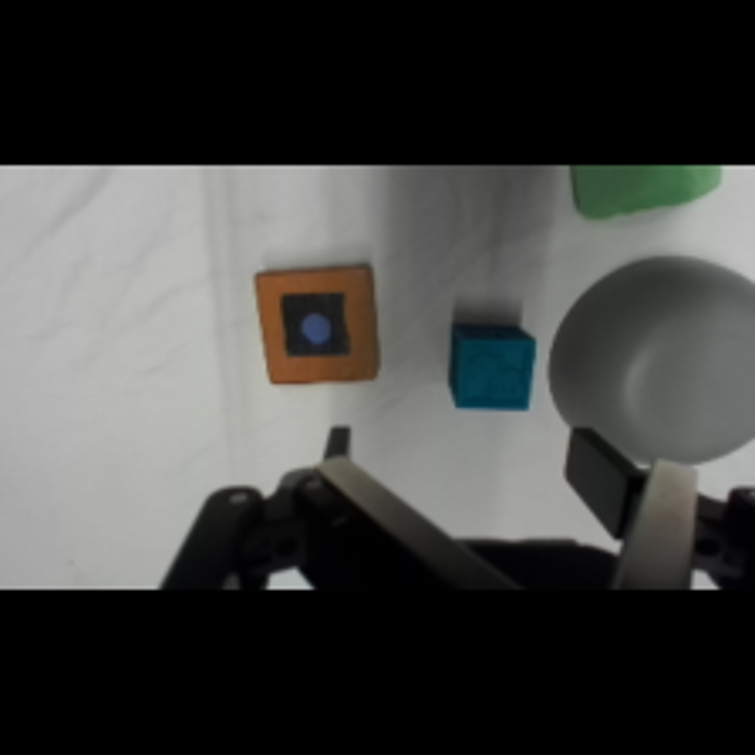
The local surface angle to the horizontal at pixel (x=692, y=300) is 33 deg.
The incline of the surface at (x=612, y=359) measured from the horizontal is 36 deg.
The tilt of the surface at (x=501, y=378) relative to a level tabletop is 3 deg.
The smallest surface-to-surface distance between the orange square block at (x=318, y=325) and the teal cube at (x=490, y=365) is 5.6 cm.
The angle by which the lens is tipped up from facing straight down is 16 deg.
